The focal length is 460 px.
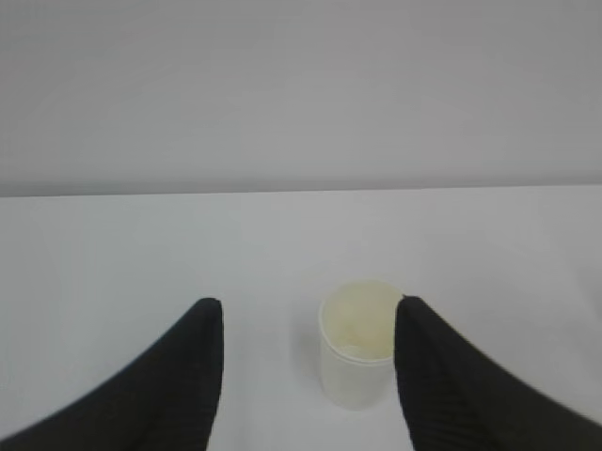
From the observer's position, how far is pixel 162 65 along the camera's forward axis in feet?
1.507

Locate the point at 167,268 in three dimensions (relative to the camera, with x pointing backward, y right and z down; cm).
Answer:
(-46.0, -13.2, 5.8)

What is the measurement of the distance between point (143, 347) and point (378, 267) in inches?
9.32

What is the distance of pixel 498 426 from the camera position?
6.8cm

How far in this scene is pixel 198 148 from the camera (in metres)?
0.535

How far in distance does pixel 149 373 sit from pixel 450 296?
16.32 inches

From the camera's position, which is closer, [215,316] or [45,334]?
[215,316]

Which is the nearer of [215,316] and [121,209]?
[215,316]

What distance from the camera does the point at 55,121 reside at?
49.3 cm

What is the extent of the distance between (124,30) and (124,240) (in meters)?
0.206

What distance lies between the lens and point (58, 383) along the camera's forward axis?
364 millimetres

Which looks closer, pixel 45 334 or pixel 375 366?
pixel 375 366

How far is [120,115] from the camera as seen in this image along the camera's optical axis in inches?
19.50

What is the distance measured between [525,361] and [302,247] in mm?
231

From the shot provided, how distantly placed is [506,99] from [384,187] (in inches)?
6.85

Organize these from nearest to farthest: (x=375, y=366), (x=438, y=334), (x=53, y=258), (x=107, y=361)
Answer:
1. (x=438, y=334)
2. (x=375, y=366)
3. (x=107, y=361)
4. (x=53, y=258)

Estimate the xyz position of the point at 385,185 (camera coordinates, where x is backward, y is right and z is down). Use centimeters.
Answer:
(-60.1, 10.9, -3.2)

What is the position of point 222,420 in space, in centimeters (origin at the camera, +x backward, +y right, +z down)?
(-35.1, -5.9, 15.9)

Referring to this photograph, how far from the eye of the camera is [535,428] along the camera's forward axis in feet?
0.218

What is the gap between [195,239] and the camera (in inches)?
19.40

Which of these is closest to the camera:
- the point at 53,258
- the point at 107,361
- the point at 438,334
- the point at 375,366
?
the point at 438,334

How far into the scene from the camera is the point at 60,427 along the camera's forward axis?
67mm

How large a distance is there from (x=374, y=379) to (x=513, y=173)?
0.399 meters
